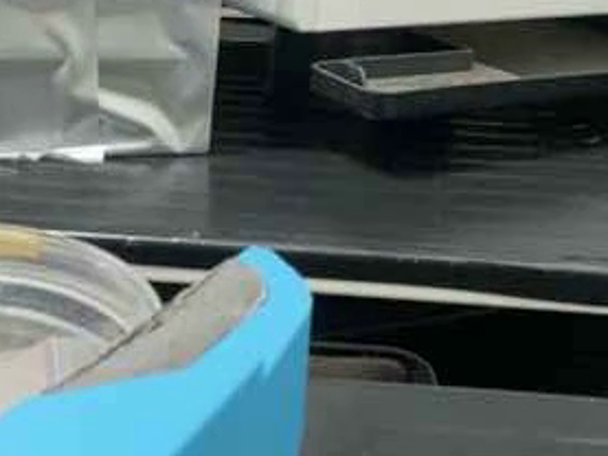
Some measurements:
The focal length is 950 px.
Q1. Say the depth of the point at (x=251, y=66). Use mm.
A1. 438 millimetres

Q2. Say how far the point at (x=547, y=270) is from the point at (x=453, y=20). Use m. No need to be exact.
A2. 0.13 metres

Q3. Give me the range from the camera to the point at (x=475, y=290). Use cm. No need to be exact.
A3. 26 centimetres

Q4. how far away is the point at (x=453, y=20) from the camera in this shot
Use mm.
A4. 363 millimetres

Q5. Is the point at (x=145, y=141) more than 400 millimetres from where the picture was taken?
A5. no

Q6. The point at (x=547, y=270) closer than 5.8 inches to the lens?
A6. no

